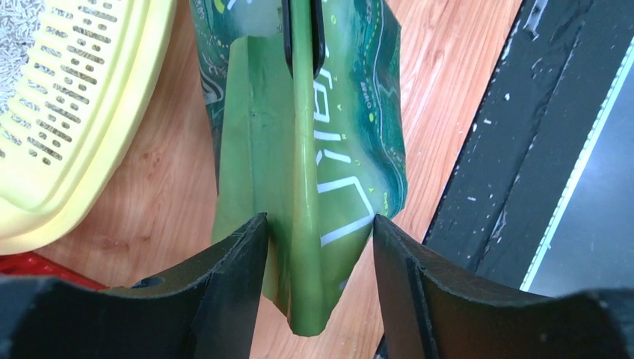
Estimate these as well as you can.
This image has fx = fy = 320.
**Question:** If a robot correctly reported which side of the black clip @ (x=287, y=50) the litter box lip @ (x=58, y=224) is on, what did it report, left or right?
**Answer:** left

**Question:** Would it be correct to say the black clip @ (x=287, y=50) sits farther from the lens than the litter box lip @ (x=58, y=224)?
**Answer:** no

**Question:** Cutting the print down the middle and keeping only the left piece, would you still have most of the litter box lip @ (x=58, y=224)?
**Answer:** yes

